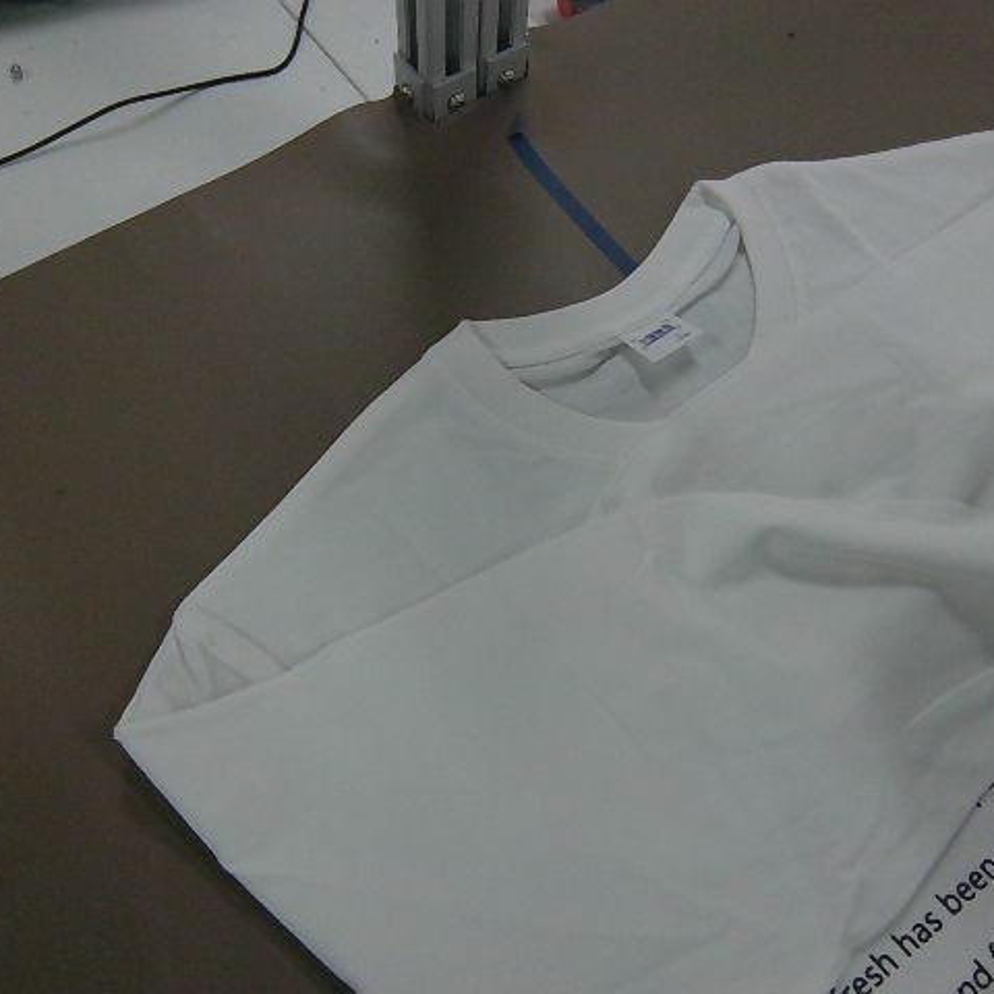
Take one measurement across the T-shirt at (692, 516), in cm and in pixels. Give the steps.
True size ≈ 28.6 cm
Edge pixels: (489, 321), (979, 792)
Apparent size = sqrt((979 - 489)^2 + (792 - 321)^2) = 680 px
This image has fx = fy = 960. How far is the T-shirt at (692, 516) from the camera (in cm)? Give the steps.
Distance = focal length * true size / apparent size = 960 * 28.6 / 680 = 40.4 cm
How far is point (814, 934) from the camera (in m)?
0.343
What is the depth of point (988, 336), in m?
0.465
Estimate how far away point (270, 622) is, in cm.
38.3
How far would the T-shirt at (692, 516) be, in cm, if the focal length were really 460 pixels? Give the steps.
Distance = focal length * true size / apparent size = 460 * 28.6 / 680 = 19.3 cm
